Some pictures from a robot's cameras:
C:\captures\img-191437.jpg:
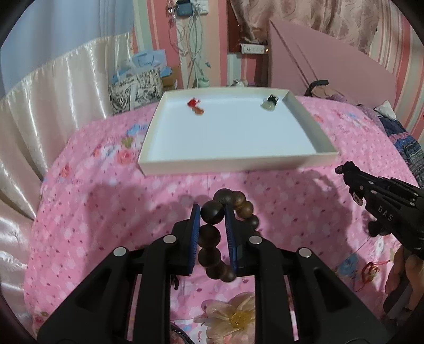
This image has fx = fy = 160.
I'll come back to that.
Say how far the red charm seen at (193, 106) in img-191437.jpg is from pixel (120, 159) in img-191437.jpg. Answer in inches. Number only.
8.1
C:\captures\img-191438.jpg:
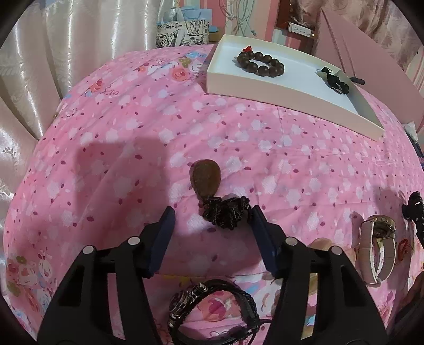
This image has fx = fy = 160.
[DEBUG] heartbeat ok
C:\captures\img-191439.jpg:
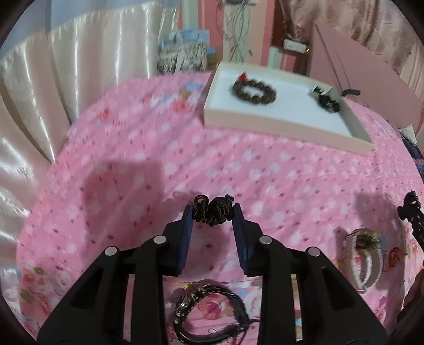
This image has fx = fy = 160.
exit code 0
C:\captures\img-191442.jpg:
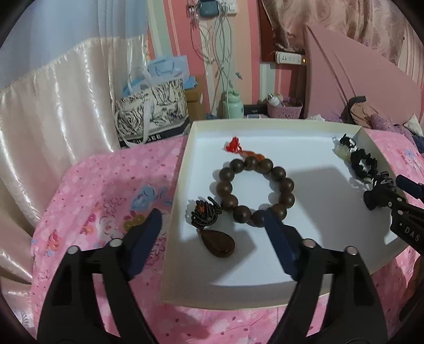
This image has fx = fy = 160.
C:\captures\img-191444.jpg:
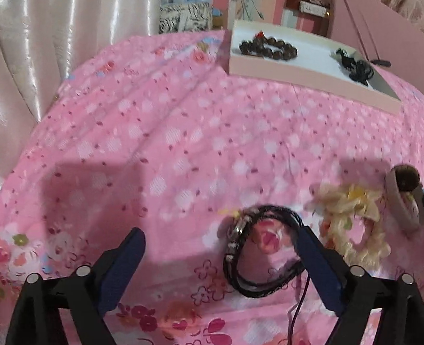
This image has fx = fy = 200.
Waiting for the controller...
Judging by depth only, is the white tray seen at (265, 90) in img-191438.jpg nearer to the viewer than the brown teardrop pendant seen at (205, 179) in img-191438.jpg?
No.
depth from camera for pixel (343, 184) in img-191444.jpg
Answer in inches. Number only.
6.8
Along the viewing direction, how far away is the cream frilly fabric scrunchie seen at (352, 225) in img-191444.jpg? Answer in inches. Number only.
5.8
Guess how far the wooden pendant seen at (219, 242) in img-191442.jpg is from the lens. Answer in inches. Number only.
5.8
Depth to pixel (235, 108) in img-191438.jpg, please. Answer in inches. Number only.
7.5
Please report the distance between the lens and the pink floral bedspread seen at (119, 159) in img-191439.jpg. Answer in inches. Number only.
7.5
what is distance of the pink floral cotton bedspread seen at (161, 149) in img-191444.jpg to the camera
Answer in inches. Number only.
6.6
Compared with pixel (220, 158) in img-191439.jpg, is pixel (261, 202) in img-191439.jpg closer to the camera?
Yes.
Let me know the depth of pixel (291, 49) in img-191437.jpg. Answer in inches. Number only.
27.8
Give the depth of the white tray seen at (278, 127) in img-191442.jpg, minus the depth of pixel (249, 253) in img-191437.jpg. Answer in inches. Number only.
6.8
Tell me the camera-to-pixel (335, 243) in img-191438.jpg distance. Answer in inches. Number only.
4.3
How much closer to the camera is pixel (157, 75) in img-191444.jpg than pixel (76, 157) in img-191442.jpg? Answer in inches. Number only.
2.9
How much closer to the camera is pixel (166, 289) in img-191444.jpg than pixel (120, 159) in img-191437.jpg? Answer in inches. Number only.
5.4
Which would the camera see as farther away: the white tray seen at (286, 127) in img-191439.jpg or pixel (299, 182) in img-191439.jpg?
white tray seen at (286, 127) in img-191439.jpg
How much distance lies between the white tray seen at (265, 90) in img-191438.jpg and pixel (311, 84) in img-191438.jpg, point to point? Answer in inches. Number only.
6.6
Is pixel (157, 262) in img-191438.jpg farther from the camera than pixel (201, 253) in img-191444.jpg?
No.
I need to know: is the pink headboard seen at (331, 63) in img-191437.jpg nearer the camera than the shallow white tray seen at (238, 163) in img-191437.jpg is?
No.
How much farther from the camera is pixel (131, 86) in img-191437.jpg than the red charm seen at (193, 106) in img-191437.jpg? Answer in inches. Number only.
5.5
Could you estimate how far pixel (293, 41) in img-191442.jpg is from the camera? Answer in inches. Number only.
23.7
